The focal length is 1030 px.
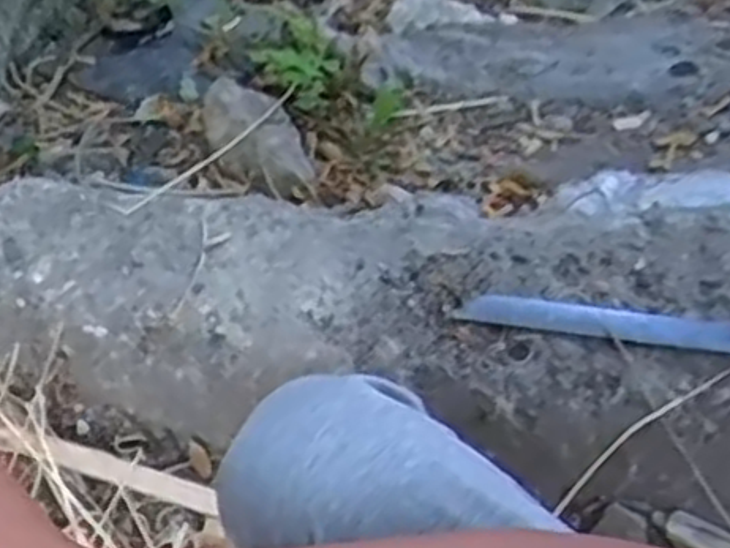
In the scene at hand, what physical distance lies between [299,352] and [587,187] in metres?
0.419

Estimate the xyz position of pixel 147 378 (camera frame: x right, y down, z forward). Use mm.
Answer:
(-193, 93, 904)

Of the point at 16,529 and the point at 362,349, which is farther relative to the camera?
the point at 362,349

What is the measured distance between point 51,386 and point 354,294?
0.284m

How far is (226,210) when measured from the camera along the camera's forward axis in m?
0.968

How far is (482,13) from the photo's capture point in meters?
1.515

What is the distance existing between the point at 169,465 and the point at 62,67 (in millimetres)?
733

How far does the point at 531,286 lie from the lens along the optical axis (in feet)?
2.995

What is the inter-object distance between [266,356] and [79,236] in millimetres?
216

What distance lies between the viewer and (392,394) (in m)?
0.525

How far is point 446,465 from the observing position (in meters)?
0.487

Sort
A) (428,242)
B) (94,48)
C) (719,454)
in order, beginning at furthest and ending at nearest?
(94,48), (428,242), (719,454)

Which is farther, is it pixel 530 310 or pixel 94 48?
pixel 94 48

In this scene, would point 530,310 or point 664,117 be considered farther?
point 664,117

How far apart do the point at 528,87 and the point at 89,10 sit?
0.696 metres

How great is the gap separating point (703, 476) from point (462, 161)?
0.545 m

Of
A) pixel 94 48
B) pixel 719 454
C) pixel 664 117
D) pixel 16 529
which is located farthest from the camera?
pixel 94 48

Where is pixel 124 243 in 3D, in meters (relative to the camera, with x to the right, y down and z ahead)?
(-0.223, -0.028, 0.939)

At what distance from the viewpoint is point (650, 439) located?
857 mm

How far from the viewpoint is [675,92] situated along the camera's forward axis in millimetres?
1335

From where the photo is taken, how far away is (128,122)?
52.17 inches

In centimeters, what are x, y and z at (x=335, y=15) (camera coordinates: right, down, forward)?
(-4.5, -39.0, 156.0)

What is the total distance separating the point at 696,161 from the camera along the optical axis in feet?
4.070
